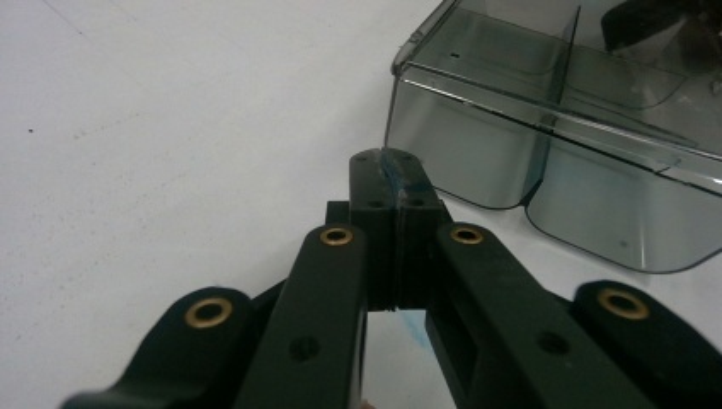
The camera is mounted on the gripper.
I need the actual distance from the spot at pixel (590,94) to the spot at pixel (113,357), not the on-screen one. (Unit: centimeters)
26.6 cm
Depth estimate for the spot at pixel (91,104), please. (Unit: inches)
6.6 in
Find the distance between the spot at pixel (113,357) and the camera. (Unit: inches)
4.1 in
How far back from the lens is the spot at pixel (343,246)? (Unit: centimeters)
7.5 cm
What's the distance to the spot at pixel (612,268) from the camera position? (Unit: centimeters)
14.3 cm
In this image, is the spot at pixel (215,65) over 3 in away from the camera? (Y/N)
Y
